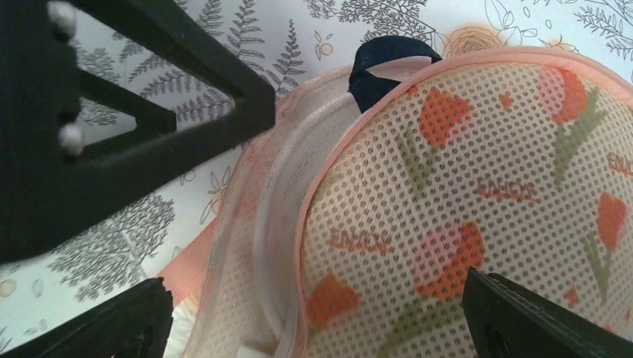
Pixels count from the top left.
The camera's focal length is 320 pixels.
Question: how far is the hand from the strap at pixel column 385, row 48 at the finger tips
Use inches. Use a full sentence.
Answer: The strap at pixel column 385, row 48 sits 3.7 in from the gripper's fingertips.

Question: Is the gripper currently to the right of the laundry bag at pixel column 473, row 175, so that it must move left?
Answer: nope

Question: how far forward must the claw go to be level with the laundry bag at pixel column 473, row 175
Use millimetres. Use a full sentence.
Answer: Counting only the direction the gripper points, the laundry bag at pixel column 473, row 175 is ahead of the jaw tips by 34 mm.

